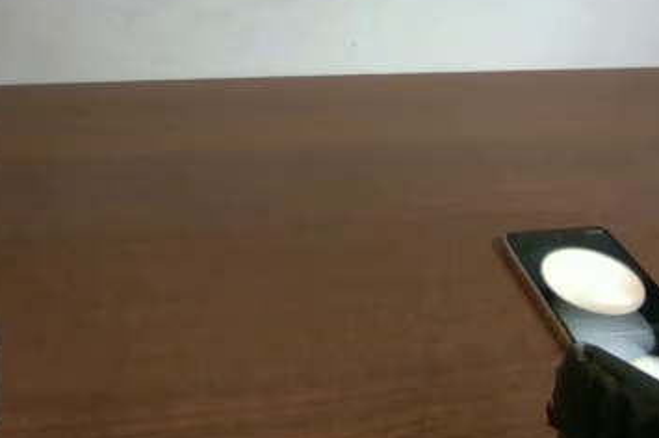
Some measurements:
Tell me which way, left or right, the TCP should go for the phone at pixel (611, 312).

right

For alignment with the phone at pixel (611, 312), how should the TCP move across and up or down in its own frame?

right: 0.183 meters, down: 0.152 meters

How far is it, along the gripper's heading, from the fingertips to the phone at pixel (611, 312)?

0.193 meters

